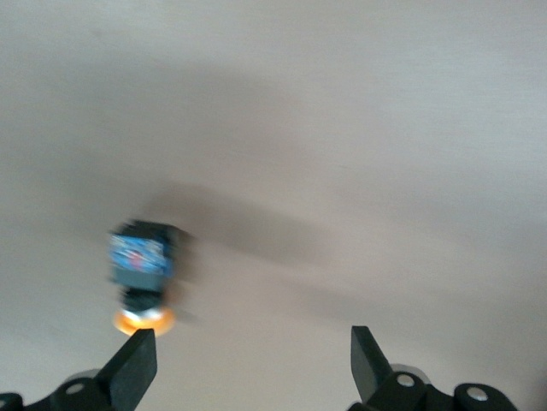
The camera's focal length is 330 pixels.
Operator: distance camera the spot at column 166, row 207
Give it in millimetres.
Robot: about 238 millimetres
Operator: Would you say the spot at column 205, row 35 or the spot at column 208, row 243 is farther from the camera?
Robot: the spot at column 208, row 243
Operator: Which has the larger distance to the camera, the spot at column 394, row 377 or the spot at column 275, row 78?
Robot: the spot at column 275, row 78
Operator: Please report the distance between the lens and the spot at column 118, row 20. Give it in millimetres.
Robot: about 197 millimetres
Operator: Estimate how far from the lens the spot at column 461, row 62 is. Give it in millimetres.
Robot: about 187 millimetres
